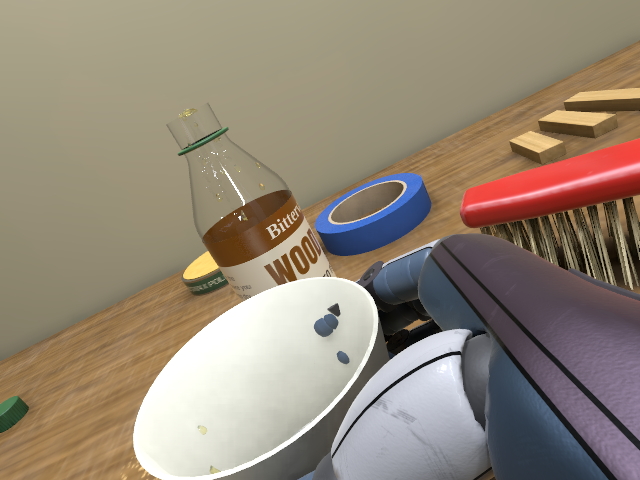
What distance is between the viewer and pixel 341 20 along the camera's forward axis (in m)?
0.528

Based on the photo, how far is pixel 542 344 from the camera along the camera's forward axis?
0.062 metres

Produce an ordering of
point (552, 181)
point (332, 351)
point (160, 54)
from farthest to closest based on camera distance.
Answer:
1. point (160, 54)
2. point (552, 181)
3. point (332, 351)

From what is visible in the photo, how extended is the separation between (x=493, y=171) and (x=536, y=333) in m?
0.378

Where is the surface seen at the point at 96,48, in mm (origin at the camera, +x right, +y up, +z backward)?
(-263, 226, -512)

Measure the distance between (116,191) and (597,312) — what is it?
600mm

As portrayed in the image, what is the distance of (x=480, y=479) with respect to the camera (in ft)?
0.237

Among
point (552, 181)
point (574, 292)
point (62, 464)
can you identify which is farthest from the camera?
point (62, 464)

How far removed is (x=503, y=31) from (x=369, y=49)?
17.3cm

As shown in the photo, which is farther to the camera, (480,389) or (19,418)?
(19,418)

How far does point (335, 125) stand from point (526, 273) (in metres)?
0.514

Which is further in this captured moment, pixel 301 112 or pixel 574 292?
pixel 301 112

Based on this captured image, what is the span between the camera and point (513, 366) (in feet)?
0.207

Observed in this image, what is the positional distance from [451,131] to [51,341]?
0.612 m

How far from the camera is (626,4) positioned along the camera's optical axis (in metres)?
0.555

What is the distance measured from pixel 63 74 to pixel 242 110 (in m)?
0.213

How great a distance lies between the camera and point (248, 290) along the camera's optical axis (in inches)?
9.88

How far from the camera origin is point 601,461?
0.048m

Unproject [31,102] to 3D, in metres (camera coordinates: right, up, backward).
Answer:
(-0.349, 0.166, -0.525)

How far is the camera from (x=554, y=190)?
212 mm

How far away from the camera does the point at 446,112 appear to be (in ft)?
1.900

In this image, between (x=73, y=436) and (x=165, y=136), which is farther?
(x=165, y=136)

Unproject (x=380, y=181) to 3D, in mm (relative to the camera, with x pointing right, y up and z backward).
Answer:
(63, 61, -455)
